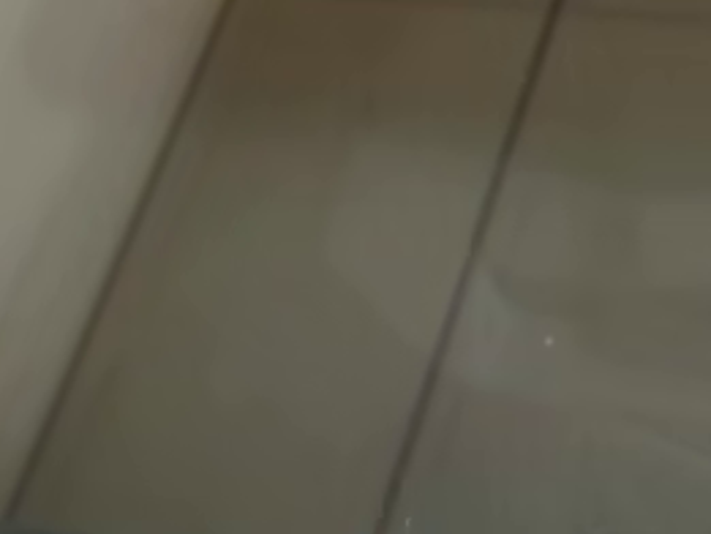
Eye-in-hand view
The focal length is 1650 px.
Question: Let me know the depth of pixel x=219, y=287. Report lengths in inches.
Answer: 11.0 inches

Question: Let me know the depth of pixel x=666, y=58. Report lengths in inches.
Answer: 10.3 inches

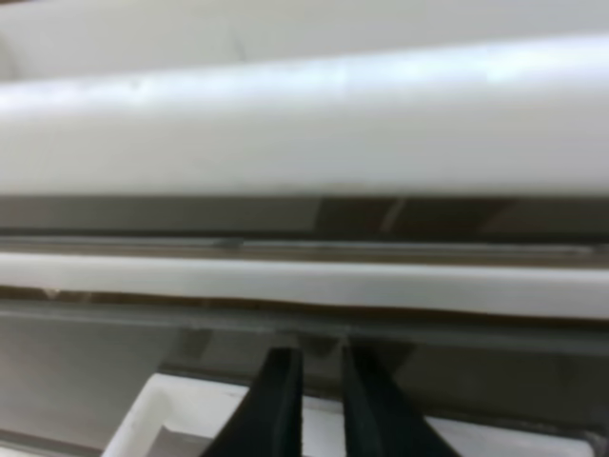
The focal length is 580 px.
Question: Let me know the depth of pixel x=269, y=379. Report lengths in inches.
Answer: 4.0 inches

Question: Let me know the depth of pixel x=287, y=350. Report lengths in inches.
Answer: 4.5 inches

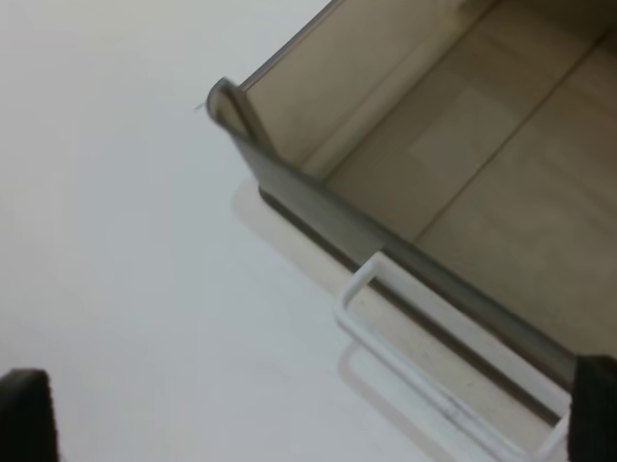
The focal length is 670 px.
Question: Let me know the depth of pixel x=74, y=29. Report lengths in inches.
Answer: 18.1 inches

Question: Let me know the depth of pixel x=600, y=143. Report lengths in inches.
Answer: 14.6 inches

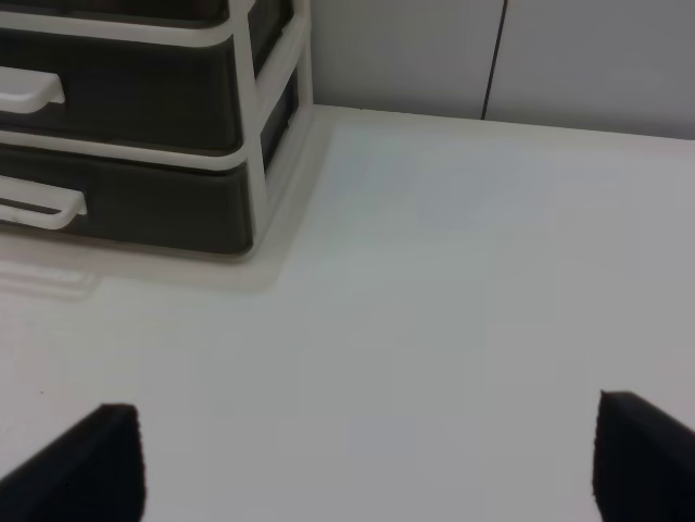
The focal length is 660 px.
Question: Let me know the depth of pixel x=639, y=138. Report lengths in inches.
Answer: 25.3 inches

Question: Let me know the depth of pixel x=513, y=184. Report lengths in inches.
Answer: 23.2 inches

